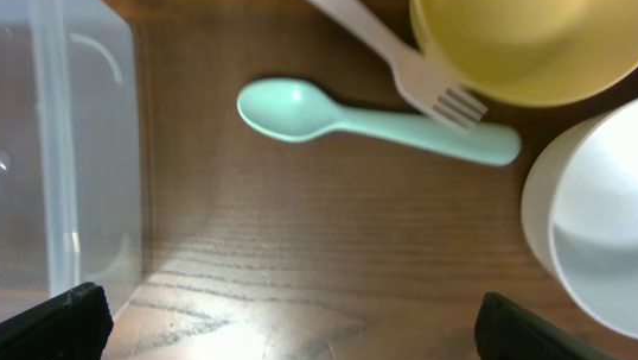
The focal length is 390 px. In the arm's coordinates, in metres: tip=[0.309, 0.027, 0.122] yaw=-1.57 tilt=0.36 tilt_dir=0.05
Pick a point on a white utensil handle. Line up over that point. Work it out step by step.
White utensil handle: pixel (357, 16)
Spot straight below the gripper: (291, 222)
Offset right in the picture: about 0.036 m
Offset up in the picture: about 0.118 m
Picture right, in the arm's axes = (cos(yaw), sin(yaw)) = (cos(-1.57), sin(-1.57)) = (0.001, -1.000)
Picture up, in the arm's axes = (-sin(yaw), cos(yaw)) = (1.000, 0.001)
Move = offset right * picture right + offset up * picture up = 0.036 * (0.001, -1.000) + 0.118 * (1.000, 0.001) = (0.118, -0.036) m
Goal = tip + move = (0.309, 0.027) + (0.118, -0.036) = (0.427, -0.009) m
Length of the move = sqrt(0.118^2 + (-0.036)^2) = 0.123 m
Lined up to begin with (within 0.02 m)? 0.123 >= 0.02, so no
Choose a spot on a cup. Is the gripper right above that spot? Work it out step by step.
Cup: pixel (597, 184)
Spot straight below the gripper: (291, 222)
Offset right in the picture: about 0.176 m
Offset up in the picture: about 0.025 m
Picture right, in the arm's axes = (cos(yaw), sin(yaw)) = (cos(-1.57), sin(-1.57)) = (0.001, -1.000)
Picture up, in the arm's axes = (-sin(yaw), cos(yaw)) = (1.000, 0.001)
Move = offset right * picture right + offset up * picture up = 0.176 * (0.001, -1.000) + 0.025 * (1.000, 0.001) = (0.025, -0.176) m
Goal = tip + move = (0.309, 0.027) + (0.025, -0.176) = (0.334, -0.149) m
Length of the move = sqrt(0.025^2 + (-0.176)^2) = 0.178 m
Lined up (within 0.02 m)? 0.178 >= 0.02, so no
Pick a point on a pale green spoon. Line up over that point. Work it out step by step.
Pale green spoon: pixel (286, 108)
Spot straight below the gripper: (291, 222)
Offset right in the picture: about -0.004 m
Offset up in the picture: about 0.066 m
Picture right, in the arm's axes = (cos(yaw), sin(yaw)) = (cos(-1.57), sin(-1.57)) = (0.001, -1.000)
Picture up, in the arm's axes = (-sin(yaw), cos(yaw)) = (1.000, 0.001)
Move = offset right * picture right + offset up * picture up = -0.004 * (0.001, -1.000) + 0.066 * (1.000, 0.001) = (0.066, 0.004) m
Goal = tip + move = (0.309, 0.027) + (0.066, 0.004) = (0.375, 0.031) m
Length of the move = sqrt(0.066^2 + 0.004^2) = 0.066 m
Lined up to begin with (within 0.02 m)? 0.066 >= 0.02, so no
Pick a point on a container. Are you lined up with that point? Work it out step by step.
Container: pixel (25, 162)
Spot straight below the gripper: (291, 222)
Offset right in the picture: about -0.161 m
Offset up in the picture: about 0.034 m
Picture right, in the arm's axes = (cos(yaw), sin(yaw)) = (cos(-1.57), sin(-1.57)) = (0.001, -1.000)
Picture up, in the arm's axes = (-sin(yaw), cos(yaw)) = (1.000, 0.001)
Move = offset right * picture right + offset up * picture up = -0.161 * (0.001, -1.000) + 0.034 * (1.000, 0.001) = (0.034, 0.161) m
Goal = tip + move = (0.309, 0.027) + (0.034, 0.161) = (0.343, 0.188) m
Length of the move = sqrt(0.034^2 + 0.161^2) = 0.165 m
Lined up (within 0.02 m)? 0.165 >= 0.02, so no
